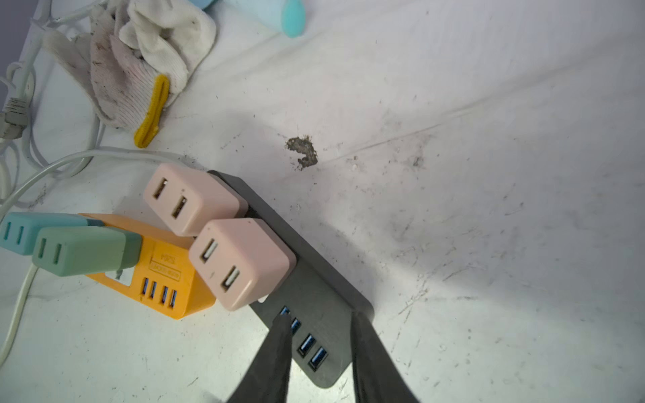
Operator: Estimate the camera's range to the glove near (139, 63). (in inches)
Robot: That's 9.5 in.
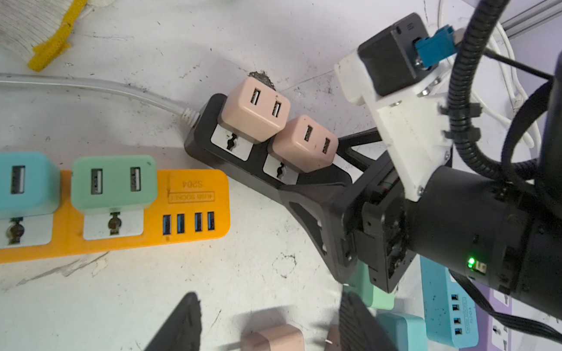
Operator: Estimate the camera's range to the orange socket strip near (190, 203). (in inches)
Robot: That's 8.5 in.
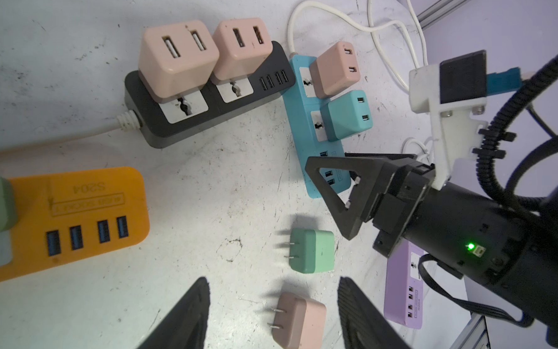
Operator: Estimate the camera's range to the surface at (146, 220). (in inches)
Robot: That's 5.6 in.
